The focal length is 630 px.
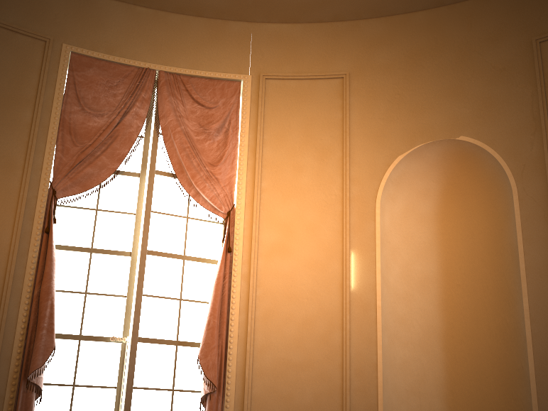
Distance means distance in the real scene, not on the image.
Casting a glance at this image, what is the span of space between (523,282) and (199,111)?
8.59 feet

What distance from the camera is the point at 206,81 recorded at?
4.97 meters

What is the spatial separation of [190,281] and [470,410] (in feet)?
7.06

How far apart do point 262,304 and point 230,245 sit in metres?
0.48

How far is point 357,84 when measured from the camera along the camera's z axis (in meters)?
4.89

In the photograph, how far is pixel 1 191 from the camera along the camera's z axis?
13.6 feet

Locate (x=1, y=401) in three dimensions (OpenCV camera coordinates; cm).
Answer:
(-166, 119, 380)

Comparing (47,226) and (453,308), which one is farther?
(453,308)

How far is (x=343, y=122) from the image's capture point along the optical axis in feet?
15.7

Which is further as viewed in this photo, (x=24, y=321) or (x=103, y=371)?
(x=103, y=371)

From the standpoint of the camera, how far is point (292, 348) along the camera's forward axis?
426 centimetres

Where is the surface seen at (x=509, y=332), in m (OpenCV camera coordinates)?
(1.58, 0.85, 4.20)

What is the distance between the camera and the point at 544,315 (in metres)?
3.84

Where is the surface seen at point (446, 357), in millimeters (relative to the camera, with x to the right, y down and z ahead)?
(1228, 1080, 4443)

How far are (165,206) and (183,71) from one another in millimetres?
1084

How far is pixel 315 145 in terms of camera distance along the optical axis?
4766 mm

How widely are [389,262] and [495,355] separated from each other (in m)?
0.95

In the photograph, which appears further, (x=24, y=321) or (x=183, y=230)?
(x=183, y=230)

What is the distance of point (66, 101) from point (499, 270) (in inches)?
130

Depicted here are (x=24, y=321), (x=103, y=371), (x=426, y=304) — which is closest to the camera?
(x=24, y=321)

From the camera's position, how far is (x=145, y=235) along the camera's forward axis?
4.52 meters

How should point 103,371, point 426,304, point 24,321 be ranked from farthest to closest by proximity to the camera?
1. point 426,304
2. point 103,371
3. point 24,321

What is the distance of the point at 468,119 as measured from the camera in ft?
14.8
